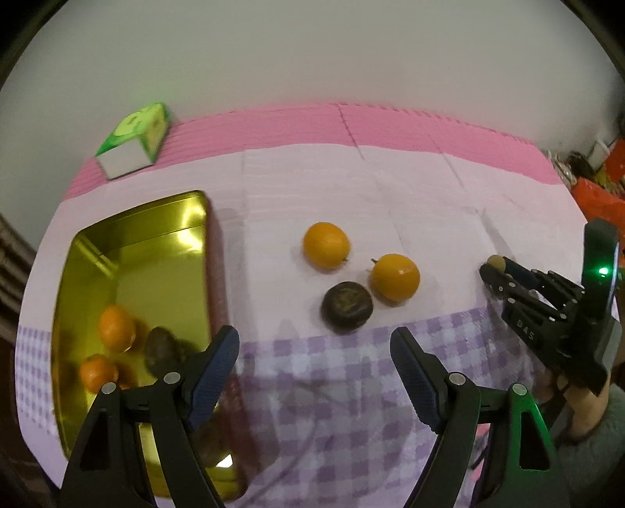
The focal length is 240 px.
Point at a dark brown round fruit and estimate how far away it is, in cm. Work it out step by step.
Location: (348, 304)
Edge pixels: (329, 324), (365, 288)
Size in the image = √((365 - 329)² + (324 - 288)²) = 51 px
Actual size ≈ 3.7 cm
Depth = focal length · actual size / size in the image = 240 · 3.7 / 51 = 17.4 cm
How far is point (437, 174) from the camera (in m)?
0.282
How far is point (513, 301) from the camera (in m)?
0.143
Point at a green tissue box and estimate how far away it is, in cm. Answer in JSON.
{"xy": [131, 149], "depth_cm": 24.3}
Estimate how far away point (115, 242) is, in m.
0.196
